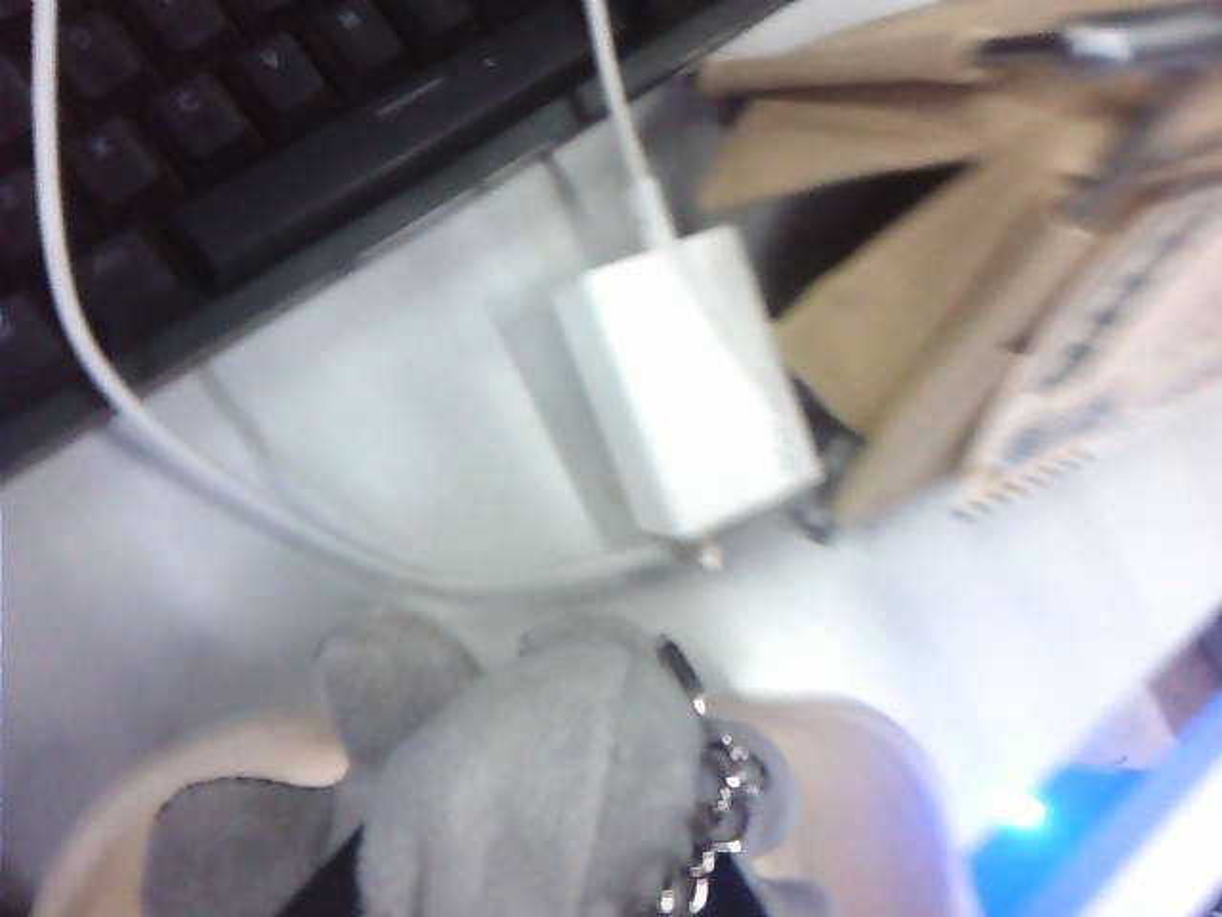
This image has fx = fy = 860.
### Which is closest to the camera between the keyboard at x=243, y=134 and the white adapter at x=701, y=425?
the keyboard

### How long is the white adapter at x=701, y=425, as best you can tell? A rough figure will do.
roughly 66 mm

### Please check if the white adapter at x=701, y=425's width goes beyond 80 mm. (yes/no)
no

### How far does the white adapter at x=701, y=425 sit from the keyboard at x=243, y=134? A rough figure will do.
roughly 115 mm

